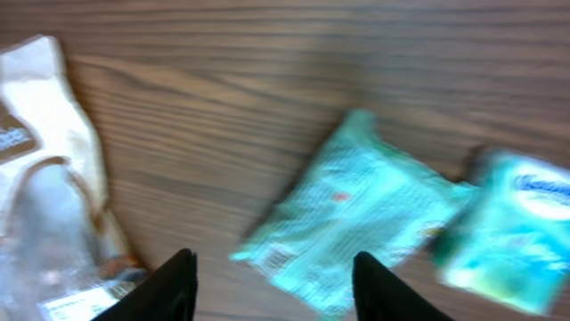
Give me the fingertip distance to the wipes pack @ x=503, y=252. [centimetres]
12.0 cm in a straight line.
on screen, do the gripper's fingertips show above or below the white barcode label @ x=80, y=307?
The gripper's fingertips appear above the white barcode label @ x=80, y=307 in the picture.
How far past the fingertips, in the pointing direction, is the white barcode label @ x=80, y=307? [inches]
Looks like 2.4 in.
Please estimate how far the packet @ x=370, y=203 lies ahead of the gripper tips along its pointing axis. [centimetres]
Looks like 4.8 cm.
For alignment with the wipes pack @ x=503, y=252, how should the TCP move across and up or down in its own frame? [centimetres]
The gripper should go 10.9 cm right and 3.0 cm down.
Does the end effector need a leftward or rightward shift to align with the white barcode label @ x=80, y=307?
Left, I think.
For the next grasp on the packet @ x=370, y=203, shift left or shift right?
Pretty sure it's right.
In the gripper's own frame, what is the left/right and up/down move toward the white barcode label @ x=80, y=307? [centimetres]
Move 13.7 cm left and 10.1 cm down.
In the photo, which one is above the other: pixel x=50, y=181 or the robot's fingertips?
Pixel x=50, y=181 appears above the robot's fingertips in the photo.
